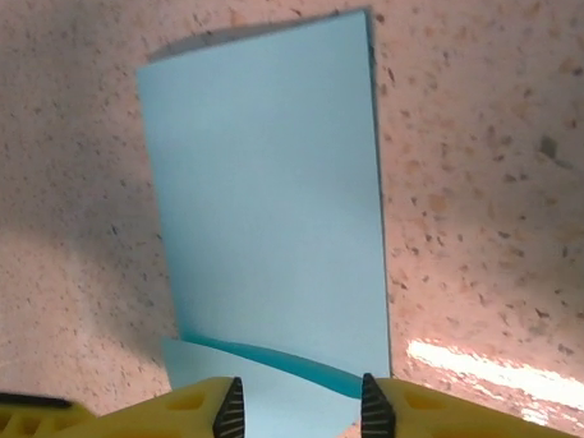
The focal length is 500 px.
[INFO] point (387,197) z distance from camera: 126 millimetres.
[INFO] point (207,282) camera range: 188 millimetres.
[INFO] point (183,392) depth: 82 millimetres.
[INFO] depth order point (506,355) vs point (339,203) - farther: Point (339,203).
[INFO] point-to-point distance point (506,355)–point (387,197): 46 millimetres.
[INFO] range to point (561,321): 102 millimetres.
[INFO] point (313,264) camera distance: 147 millimetres.
